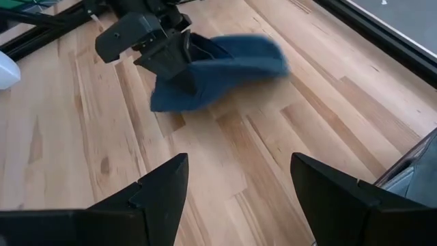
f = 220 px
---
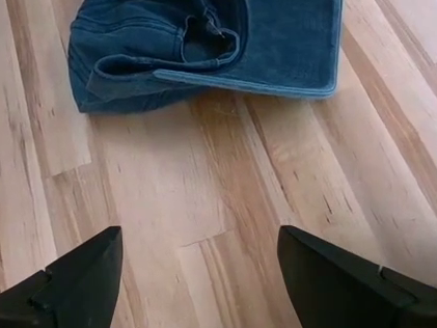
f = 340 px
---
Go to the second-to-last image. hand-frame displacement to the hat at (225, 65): Left: 0.8 centimeters, then up: 2.7 centimeters, then forward: 19.7 centimeters
